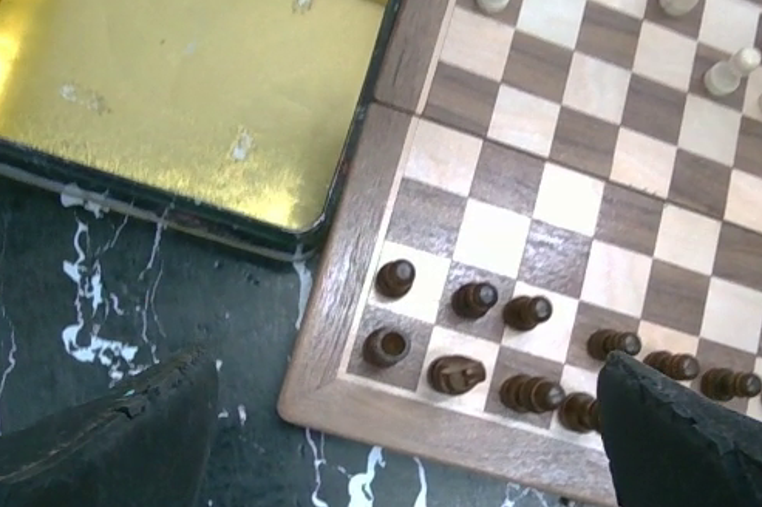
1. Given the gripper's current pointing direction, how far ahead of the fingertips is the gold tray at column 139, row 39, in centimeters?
Roughly 19.9 centimeters.
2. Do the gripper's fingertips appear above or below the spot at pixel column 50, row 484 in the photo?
In the photo, the gripper's fingertips are above the spot at pixel column 50, row 484.
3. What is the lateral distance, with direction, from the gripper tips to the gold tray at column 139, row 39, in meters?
Approximately 0.124 meters to the left.
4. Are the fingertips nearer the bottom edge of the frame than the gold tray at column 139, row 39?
Yes.
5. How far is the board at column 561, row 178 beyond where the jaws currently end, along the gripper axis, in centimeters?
Something like 15.3 centimeters.
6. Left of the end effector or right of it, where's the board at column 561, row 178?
Going by the photo, right.
